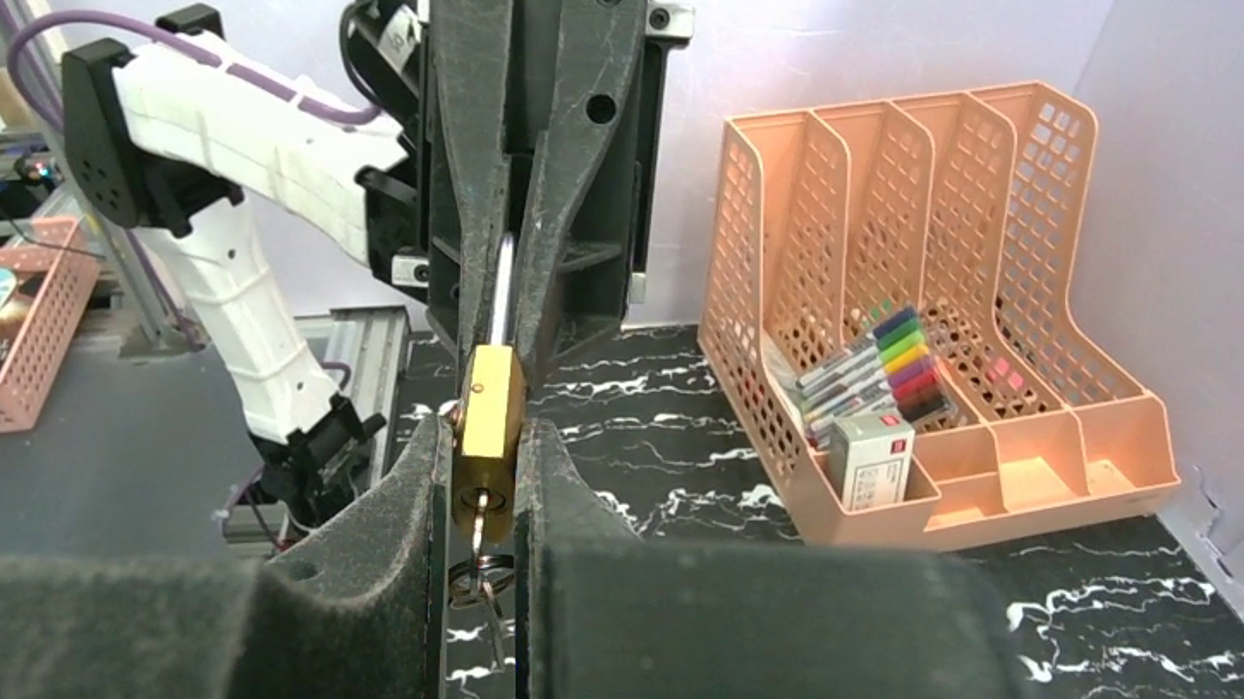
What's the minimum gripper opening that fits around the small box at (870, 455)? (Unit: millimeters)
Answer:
Best guess: 61 millimeters.
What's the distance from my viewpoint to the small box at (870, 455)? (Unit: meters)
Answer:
0.586 meters from the camera.
